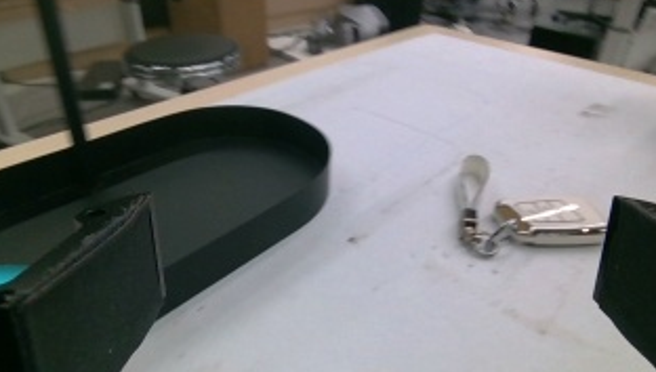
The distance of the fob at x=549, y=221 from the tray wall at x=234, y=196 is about 22 centimetres.
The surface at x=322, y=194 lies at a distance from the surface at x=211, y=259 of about 10 centimetres.
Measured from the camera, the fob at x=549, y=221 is 30 centimetres away.
